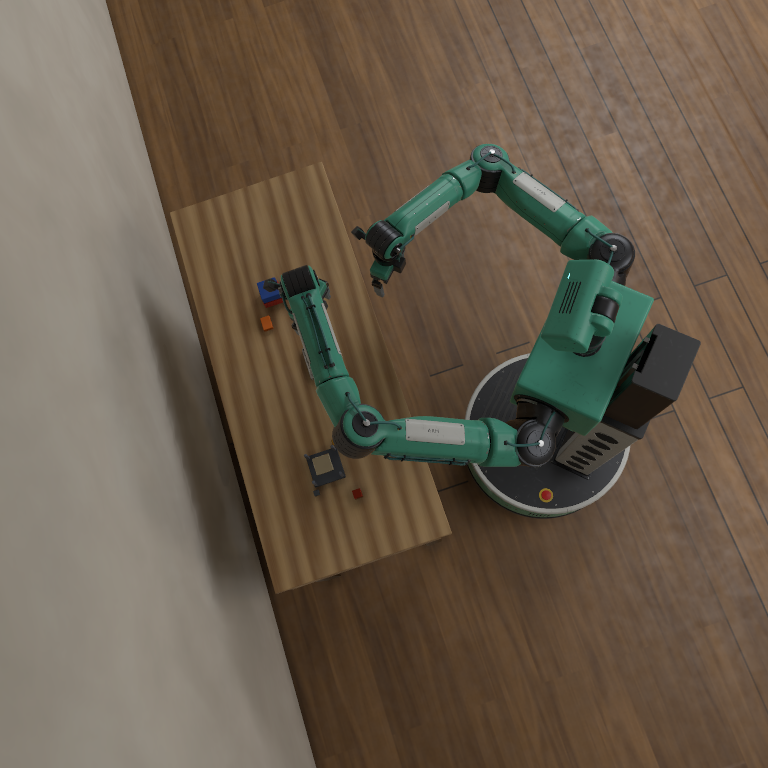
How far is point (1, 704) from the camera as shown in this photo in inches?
39.51

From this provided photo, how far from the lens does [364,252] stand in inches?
119.79

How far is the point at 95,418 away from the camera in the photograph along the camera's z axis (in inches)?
65.42

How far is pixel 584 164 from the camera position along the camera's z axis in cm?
307.0

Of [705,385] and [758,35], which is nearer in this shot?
[705,385]

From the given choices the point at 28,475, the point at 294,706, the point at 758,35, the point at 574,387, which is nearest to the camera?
the point at 28,475

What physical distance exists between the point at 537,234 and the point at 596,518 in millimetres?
1175

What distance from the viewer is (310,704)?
2.608 meters

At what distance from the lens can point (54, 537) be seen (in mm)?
1299

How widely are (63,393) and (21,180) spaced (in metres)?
0.553

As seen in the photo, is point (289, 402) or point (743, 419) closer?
point (289, 402)

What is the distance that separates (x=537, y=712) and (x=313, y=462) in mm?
1333

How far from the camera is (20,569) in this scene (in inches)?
45.64

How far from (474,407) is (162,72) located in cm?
218.2

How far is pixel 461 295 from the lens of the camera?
296.2 centimetres

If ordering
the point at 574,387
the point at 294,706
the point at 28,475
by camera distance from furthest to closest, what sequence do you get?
the point at 294,706
the point at 574,387
the point at 28,475

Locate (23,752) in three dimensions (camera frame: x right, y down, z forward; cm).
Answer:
(-50.6, 51.8, 101.5)

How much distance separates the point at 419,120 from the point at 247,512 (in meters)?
1.835

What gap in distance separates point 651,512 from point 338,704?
4.408ft

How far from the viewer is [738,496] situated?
2679mm

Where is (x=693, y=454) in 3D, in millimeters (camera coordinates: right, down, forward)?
(1169, 266, 2730)

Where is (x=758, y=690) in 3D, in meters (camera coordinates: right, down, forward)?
(1.300, 1.064, 2.510)
